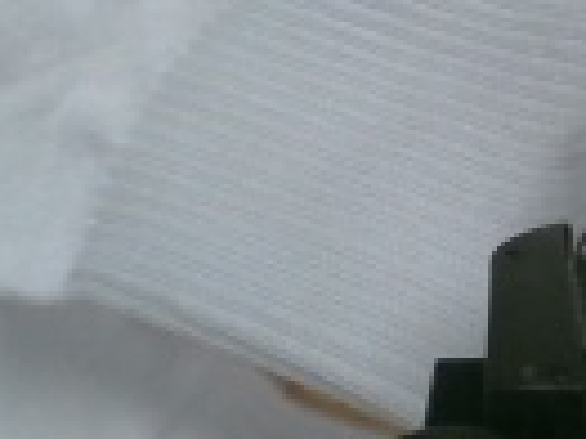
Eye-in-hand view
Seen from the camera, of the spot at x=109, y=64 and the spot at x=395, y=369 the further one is the spot at x=109, y=64.
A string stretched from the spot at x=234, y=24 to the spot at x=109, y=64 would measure 23 mm.
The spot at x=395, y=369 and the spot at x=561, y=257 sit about 34 mm from each other.
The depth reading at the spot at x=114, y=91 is 179 mm.
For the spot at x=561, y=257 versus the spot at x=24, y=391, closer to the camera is the spot at x=561, y=257.
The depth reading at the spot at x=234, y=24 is 177 mm.
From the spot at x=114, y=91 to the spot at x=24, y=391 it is 61 mm.
